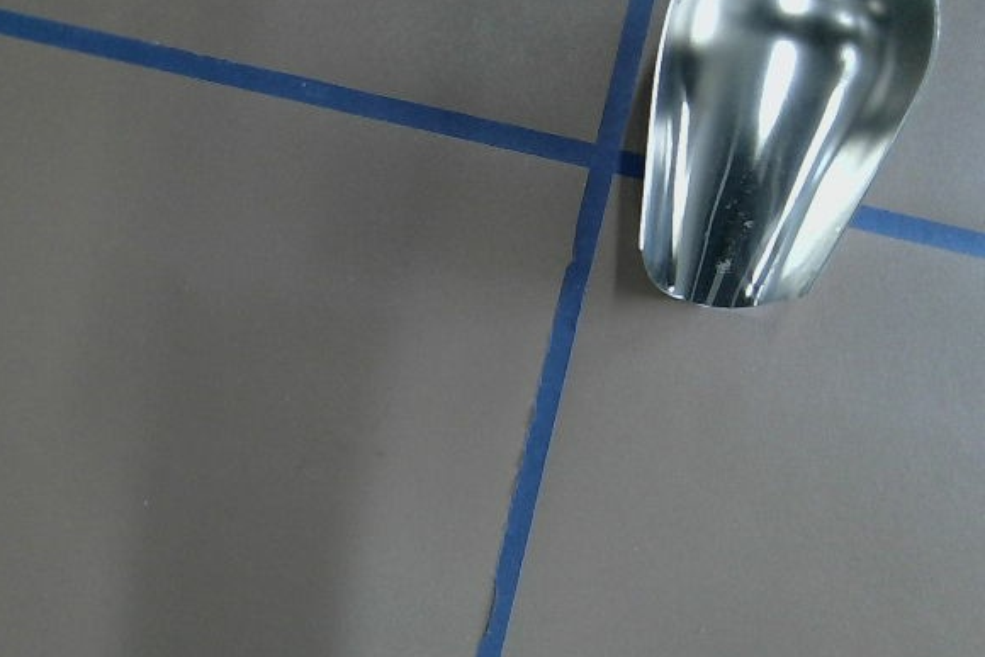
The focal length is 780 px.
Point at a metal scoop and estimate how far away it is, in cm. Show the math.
Position in the image: (799, 44)
Edge pixels: (652, 105), (897, 131)
Apparent size = √((897 - 652)² + (131 - 105)²) = 246 px
True size ≈ 9.0 cm
Distance from the camera = focal length · true size / apparent size = 780 · 9.0 / 246 = 28.5 cm
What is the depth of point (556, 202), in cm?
32.1
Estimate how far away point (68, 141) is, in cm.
31.8
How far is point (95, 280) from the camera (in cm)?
31.9
